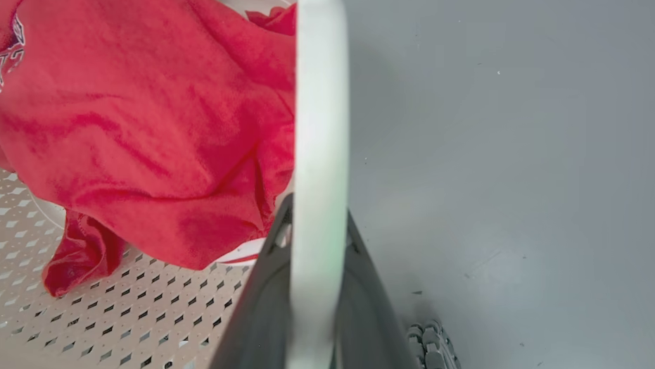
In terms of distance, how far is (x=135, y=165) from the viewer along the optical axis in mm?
199

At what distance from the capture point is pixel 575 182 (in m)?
0.279

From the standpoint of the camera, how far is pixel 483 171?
0.289 meters

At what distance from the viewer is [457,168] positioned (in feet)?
0.958

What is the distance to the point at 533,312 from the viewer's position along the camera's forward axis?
308mm

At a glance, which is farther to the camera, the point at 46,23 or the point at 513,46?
the point at 513,46

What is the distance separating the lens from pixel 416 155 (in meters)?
0.295

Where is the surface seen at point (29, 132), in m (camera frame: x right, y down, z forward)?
(-0.181, -0.031, 0.199)

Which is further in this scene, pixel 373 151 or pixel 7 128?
pixel 373 151

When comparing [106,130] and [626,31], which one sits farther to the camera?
[626,31]

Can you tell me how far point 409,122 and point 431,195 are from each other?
6.4cm

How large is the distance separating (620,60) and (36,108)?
1.338ft

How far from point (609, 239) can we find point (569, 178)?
2.31 inches

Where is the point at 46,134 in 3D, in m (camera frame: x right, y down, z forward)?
(-0.169, -0.030, 0.199)

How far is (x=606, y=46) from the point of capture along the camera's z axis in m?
0.271

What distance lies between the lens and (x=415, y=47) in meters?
0.275

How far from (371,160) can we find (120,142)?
189mm

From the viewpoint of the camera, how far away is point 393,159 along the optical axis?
298mm

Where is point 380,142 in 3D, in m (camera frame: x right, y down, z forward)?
(0.044, -0.035, 0.297)

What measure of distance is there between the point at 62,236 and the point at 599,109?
424 millimetres

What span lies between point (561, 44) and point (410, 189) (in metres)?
0.152
